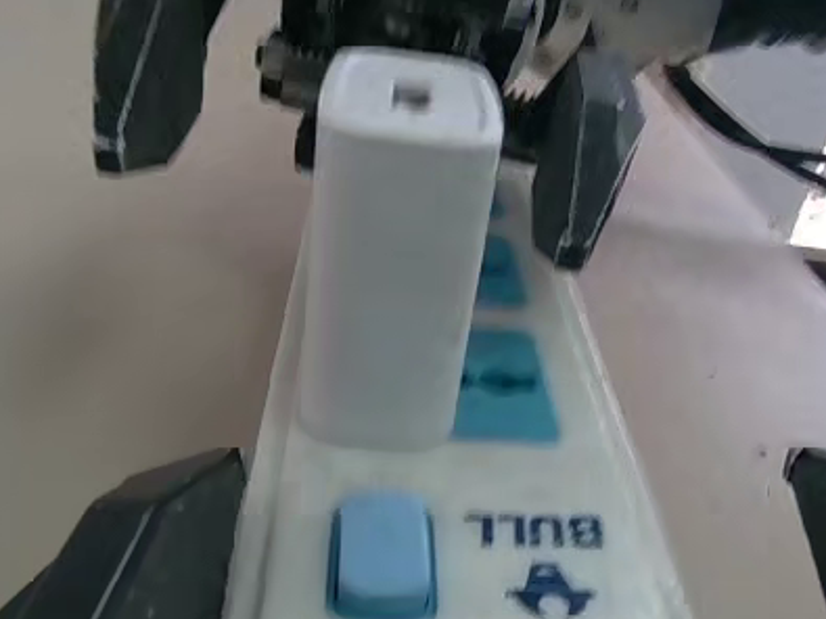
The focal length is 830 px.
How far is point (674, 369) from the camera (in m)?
0.207
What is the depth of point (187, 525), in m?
0.090
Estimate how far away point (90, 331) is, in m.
0.189
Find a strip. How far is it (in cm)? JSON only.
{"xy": [571, 542], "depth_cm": 10.5}
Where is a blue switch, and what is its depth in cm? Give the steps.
Location: (383, 559)
Opposite edges: (329, 557), (431, 557)
Size in the image = 431 - 329 = 102 px
Real size: about 1.2 cm
Distance = focal length * real size / size in the image = 830 * 1.2 / 102 = 9.8 cm
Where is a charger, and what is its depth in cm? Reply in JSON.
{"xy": [396, 249], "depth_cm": 9.8}
